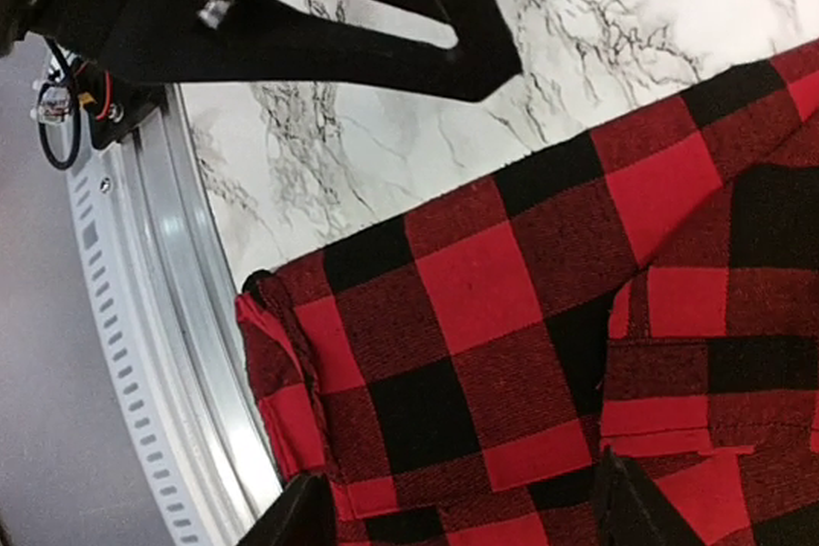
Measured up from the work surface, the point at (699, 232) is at 1.0 inches.
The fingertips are 4.2 inches off the work surface.
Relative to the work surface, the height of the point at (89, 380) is 0.0 inches.
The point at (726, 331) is 1.0 inches above the work surface.
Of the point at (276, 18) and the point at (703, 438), the point at (703, 438) is lower.
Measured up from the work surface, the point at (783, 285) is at 1.3 inches.
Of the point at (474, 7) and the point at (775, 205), the point at (474, 7) is higher.
